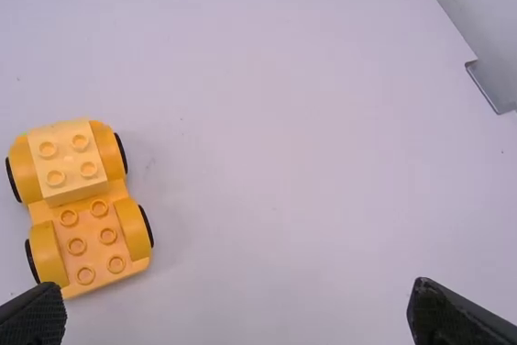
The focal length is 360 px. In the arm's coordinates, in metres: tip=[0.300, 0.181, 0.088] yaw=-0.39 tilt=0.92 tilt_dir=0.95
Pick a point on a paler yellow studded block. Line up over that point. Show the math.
Paler yellow studded block: at (68, 163)
Going straight down, the gripper lands at: (173, 319)
Error right in the picture: about -0.063 m
Error up in the picture: about 0.071 m
Picture right, in the arm's axes = (cos(yaw), sin(yaw)) = (cos(-0.39), sin(-0.39)) = (0.925, -0.380)
Picture up, in the arm's axes = (-sin(yaw), cos(yaw)) = (0.380, 0.925)
Move = error right * picture right + error up * picture up = -0.063 * (0.925, -0.380) + 0.071 * (0.380, 0.925) = (-0.031, 0.090) m
New position = tip + move = (0.300, 0.181) + (-0.031, 0.090) = (0.269, 0.271) m
Distance to move = sqrt((-0.031)^2 + 0.090^2) = 0.095 m
Lined up already (within 0.02 m)? 0.095 >= 0.02, so no
